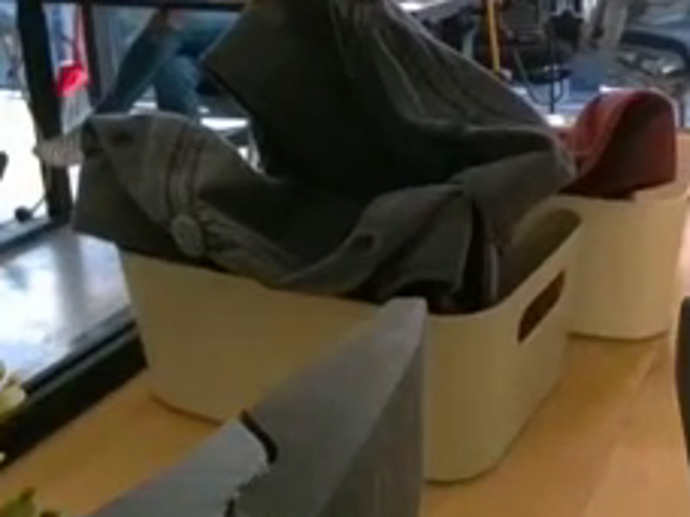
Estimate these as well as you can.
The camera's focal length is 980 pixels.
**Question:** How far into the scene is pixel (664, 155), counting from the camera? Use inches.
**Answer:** about 17.8 inches

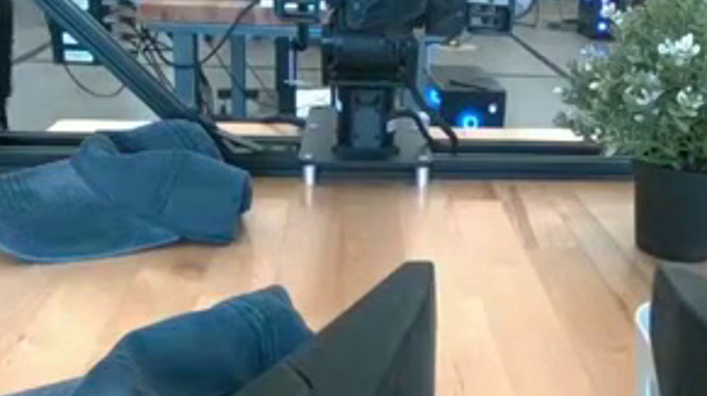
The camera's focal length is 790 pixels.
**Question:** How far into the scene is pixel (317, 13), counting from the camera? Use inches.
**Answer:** about 24.3 inches

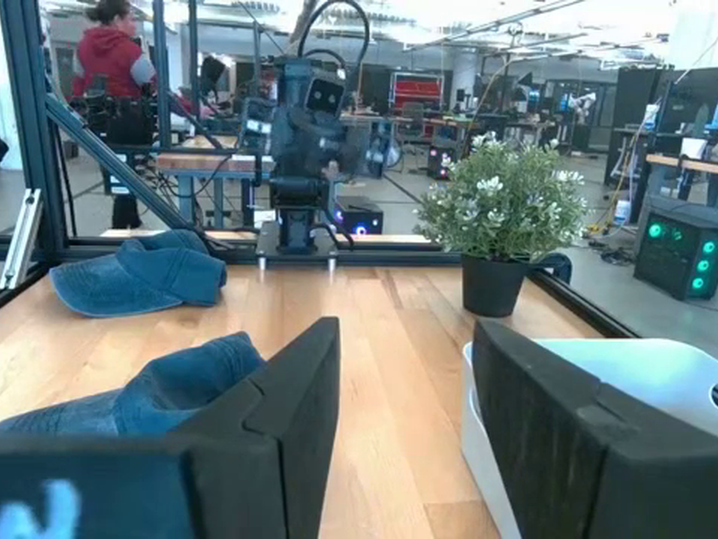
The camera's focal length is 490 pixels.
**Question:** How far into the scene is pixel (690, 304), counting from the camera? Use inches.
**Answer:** about 126.9 inches

